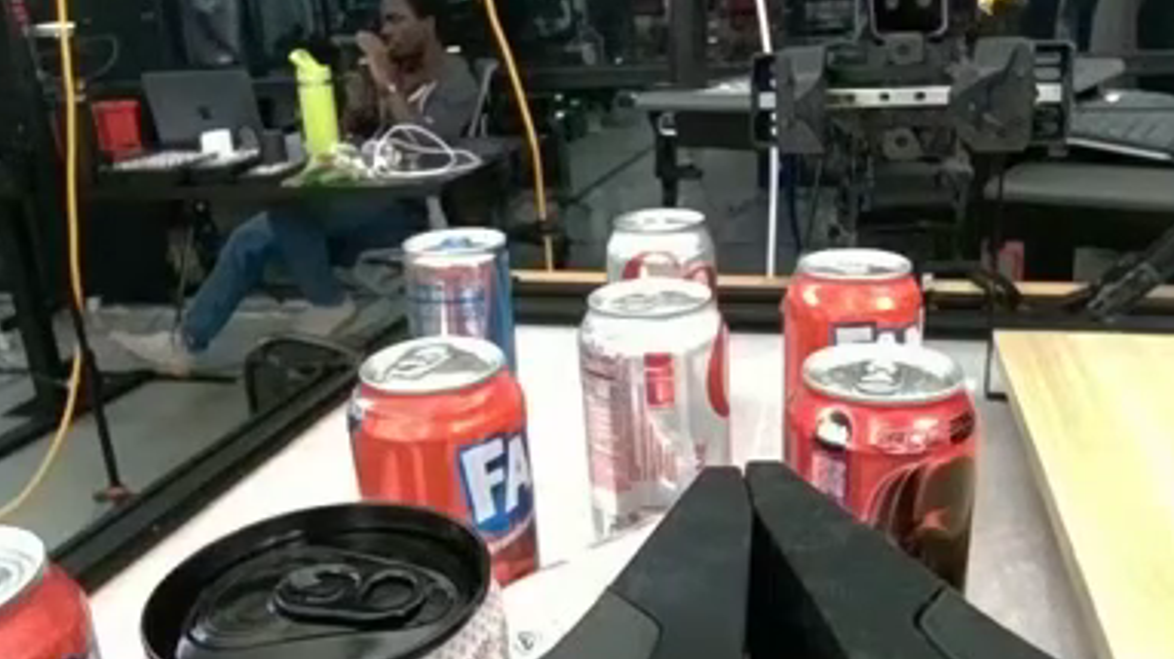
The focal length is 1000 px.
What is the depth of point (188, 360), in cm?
322.4
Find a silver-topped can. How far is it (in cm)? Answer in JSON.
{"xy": [663, 240], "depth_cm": 56.8}
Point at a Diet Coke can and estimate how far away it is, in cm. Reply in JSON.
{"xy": [654, 335], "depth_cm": 41.0}
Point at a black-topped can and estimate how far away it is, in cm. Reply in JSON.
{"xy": [335, 608], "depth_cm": 16.0}
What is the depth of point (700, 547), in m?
0.082
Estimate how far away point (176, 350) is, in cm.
324.6
